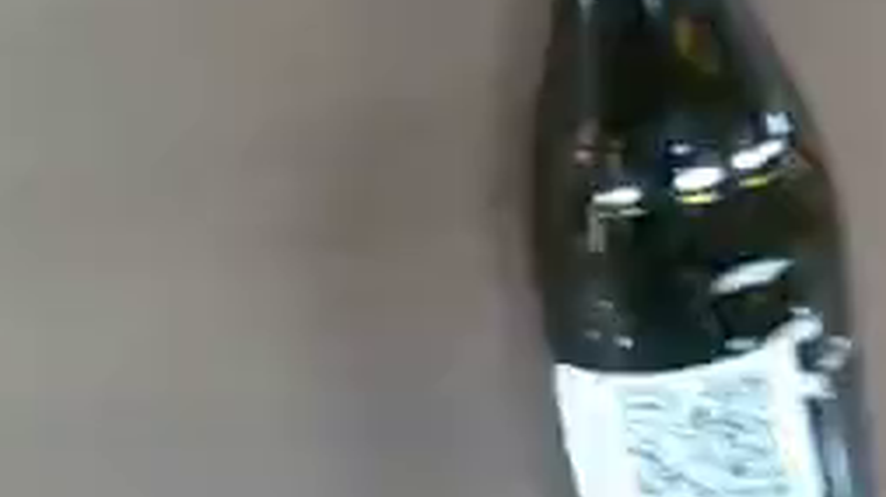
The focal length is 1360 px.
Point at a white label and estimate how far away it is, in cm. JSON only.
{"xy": [681, 453], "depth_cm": 34.9}
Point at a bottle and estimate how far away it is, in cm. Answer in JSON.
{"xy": [688, 243], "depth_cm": 33.8}
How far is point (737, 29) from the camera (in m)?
0.35
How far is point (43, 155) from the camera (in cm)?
36.4
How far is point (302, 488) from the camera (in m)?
0.42
